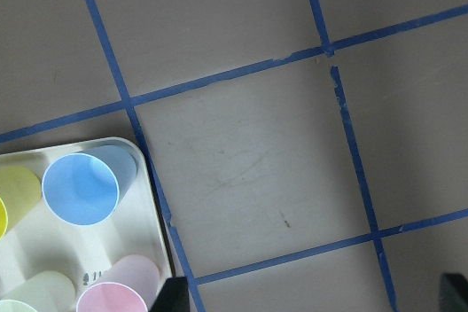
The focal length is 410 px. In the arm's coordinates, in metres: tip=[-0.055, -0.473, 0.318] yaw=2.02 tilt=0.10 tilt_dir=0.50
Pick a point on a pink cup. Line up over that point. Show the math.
Pink cup: pixel (114, 305)
Going straight down, the gripper lands at: (289, 127)
Offset right in the image ~ -0.205 m
Offset up in the image ~ -0.201 m
Image right, in the arm's axes = (cos(yaw), sin(yaw)) = (cos(2.02), sin(2.02)) = (-0.434, 0.901)
Image up, in the arm's axes = (-sin(yaw), cos(yaw)) = (-0.901, -0.434)
Move = offset right * image right + offset up * image up = -0.205 * (-0.434, 0.901) + (-0.201) * (-0.901, -0.434) = (0.270, -0.097) m
Goal = tip + move = (-0.055, -0.473) + (0.270, -0.097) = (0.215, -0.570) m
Distance to move = sqrt(0.270**2 + (-0.097)**2) = 0.287 m
Lined up before the move (within 0.02 m)? 0.287 >= 0.02, so no
